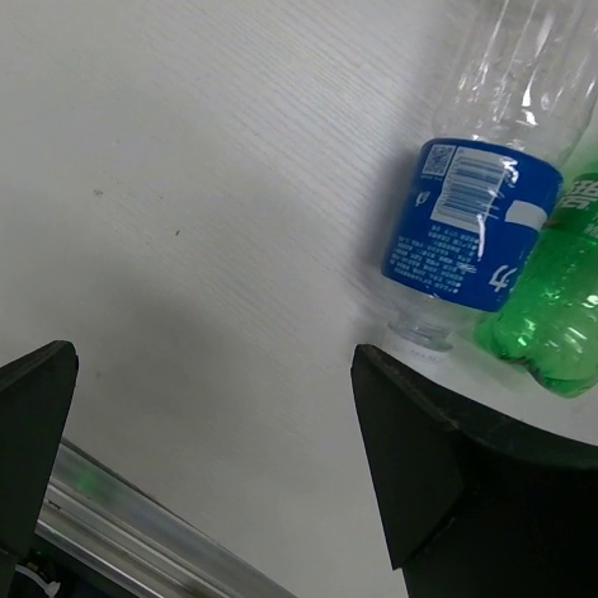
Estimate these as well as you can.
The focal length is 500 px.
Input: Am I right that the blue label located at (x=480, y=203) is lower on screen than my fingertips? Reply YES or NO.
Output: NO.
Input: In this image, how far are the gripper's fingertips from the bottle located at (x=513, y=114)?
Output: I estimate 0.219 metres.
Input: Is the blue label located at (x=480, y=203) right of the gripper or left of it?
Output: For the blue label located at (x=480, y=203), it's right.
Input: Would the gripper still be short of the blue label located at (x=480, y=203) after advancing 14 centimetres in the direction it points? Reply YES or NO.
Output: NO.
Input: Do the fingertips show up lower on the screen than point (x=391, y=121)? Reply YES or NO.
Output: YES.
